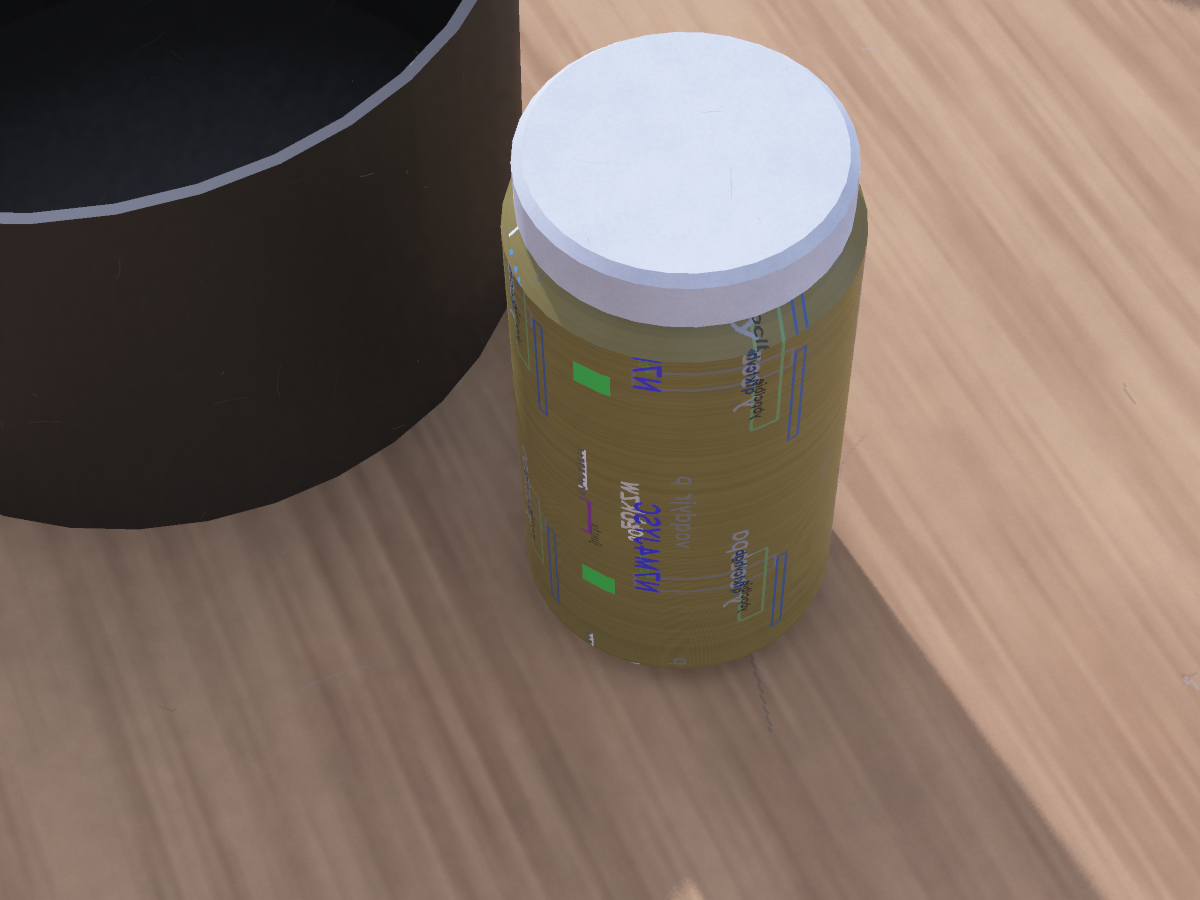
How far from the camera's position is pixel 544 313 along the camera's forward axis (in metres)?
0.42

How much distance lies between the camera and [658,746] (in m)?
0.50

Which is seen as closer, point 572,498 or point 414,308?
point 572,498

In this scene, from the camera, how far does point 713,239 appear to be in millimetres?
400

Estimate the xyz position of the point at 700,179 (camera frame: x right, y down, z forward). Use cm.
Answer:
(1.9, -5.1, 40.9)

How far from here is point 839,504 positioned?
1.754ft

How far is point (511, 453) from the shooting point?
1.790ft

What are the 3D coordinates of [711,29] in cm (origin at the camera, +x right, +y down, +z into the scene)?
(3.2, -12.1, 63.2)

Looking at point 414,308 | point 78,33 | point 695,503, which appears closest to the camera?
point 695,503

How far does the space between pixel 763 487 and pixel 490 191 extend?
121 millimetres

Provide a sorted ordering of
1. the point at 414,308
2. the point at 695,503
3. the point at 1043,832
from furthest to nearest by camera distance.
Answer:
the point at 414,308
the point at 1043,832
the point at 695,503

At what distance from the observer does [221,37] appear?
62.8 cm

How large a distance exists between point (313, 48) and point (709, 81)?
23.0 cm

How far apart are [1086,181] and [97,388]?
0.27 meters

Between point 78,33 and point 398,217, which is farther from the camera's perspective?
point 78,33

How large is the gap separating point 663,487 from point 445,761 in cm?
9.5

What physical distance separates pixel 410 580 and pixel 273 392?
0.06 metres

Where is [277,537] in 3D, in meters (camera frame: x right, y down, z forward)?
(-0.078, 0.021, 0.532)

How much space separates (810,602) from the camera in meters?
0.51

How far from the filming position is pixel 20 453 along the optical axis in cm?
51.0

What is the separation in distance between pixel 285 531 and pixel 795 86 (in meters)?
0.18

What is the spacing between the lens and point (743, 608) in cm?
48.5
